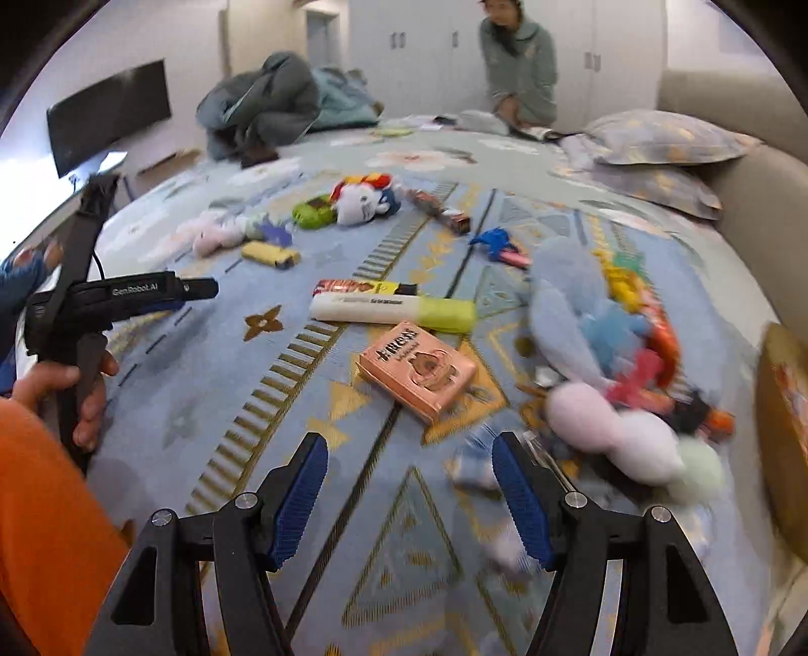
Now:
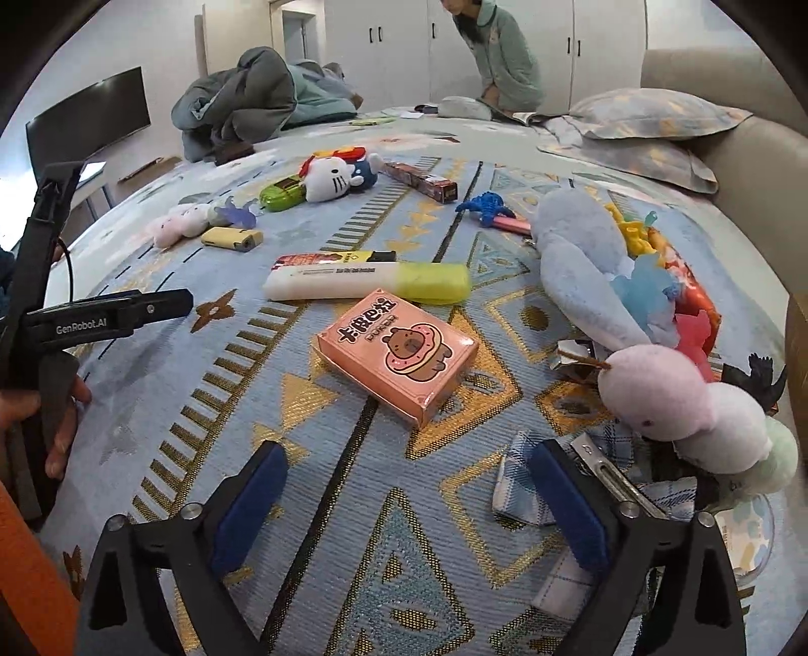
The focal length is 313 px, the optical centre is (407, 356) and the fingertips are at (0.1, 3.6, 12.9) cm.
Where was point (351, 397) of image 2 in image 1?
[381, 400]
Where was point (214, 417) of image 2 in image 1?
[274, 412]
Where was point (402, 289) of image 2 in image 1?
[423, 320]
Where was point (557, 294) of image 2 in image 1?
[537, 333]
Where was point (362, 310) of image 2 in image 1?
[393, 337]
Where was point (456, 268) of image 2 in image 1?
[465, 304]
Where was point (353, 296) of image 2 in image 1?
[384, 322]
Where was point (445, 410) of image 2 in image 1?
[451, 413]
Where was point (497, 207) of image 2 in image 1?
[504, 243]
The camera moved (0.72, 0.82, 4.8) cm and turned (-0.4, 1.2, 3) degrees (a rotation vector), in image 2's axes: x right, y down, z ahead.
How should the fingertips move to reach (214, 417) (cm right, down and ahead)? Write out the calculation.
Match in image 1: (274, 412)
Lens distortion: too large to triangulate
Estimated depth ≈ 11.9 cm
Right of the camera ≈ -8.7 cm
Down from the camera ≈ 2.7 cm
From the fingertips = (right, down, depth) − fingertips = (-8.7, 2.7, 11.9) − (0.1, 3.6, 12.9) = (-8.8, -0.9, -1.0) cm
Would closing now pinch that exact spot? no
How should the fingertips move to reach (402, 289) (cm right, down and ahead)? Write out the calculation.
Match in image 1: (423, 320)
Lens distortion: small
With the camera's turn undone = (423, 320) rotated by (0.4, -1.2, -3) degrees = (414, 317)
Disparity in y = 317 − 289 = 28 px
Pixels from centre = 317 − 356 = -39 px
Depth = (focal length × move down − pixels from centre × move ahead) / disparity = (313 × 0.82 − (-39) × 4.8) / 28 = (256.66 − (-187.2)) / 28 = 443.86 / 28 = 15.9 cm
Right of the camera = (x − centre x) × depth / focal length = (402 − 407) × 15.9 / 313 = -0.3 cm
Down from the camera = (y − centre y) × depth / focal length = (289 − 356) × 15.9 / 313 = -3.4 cm
From the fingertips = (right, down, depth) − fingertips = (-0.3, -3.4, 15.9) − (0.1, 3.6, 12.9) = (-0.4, -7.0, 3.0) cm
Would closing now pinch that exact spot? no
